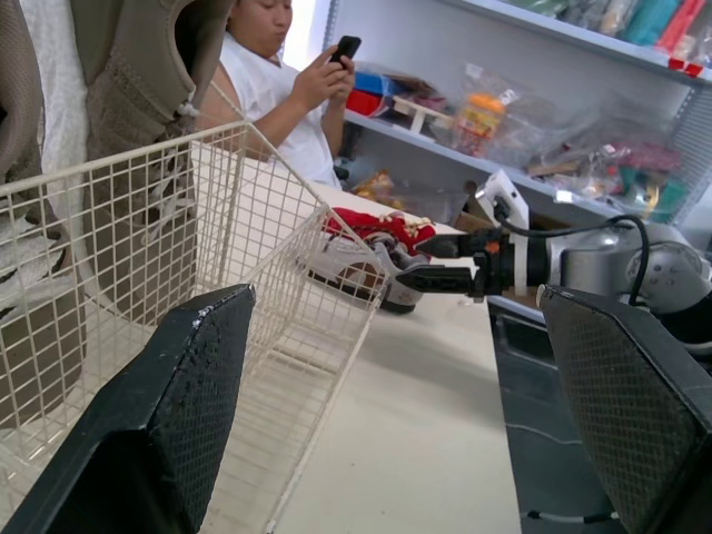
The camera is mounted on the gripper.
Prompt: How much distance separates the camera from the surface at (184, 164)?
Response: 29.2 cm

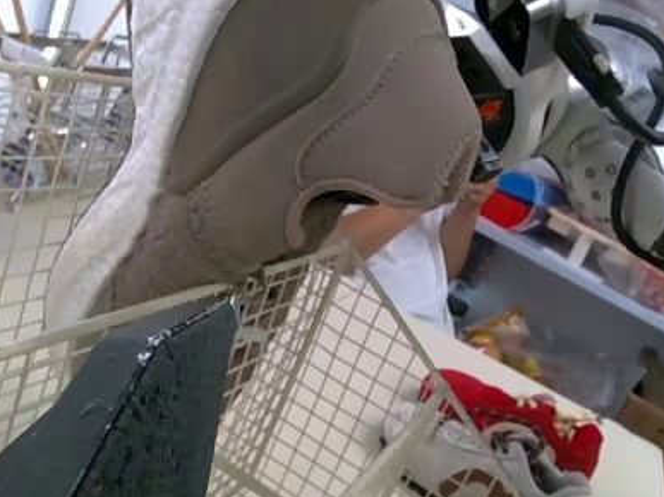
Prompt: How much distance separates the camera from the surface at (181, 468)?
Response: 8.0 cm

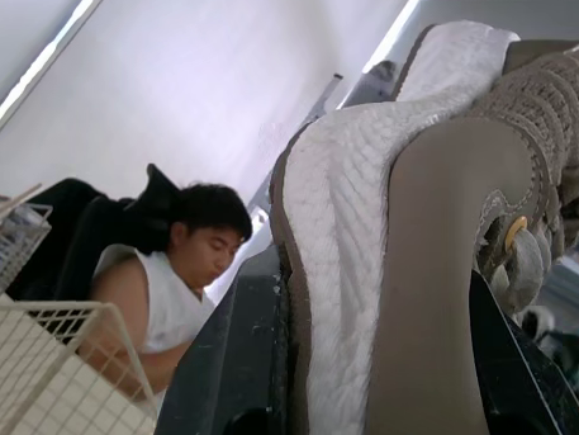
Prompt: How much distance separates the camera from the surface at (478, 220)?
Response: 7.5 cm

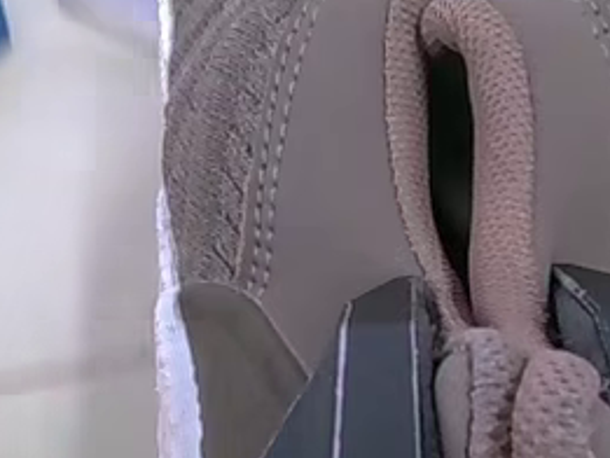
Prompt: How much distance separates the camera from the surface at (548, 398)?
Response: 6.9 cm

